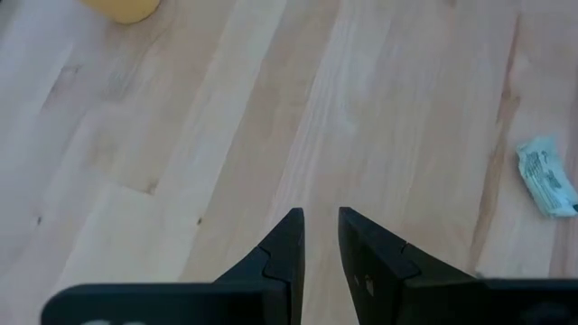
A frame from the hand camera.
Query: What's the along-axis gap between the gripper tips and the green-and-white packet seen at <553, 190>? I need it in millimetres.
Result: Approximately 79 millimetres.
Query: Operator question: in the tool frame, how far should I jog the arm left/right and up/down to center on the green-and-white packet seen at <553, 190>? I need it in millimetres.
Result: 163 millimetres to the right; 26 millimetres down.
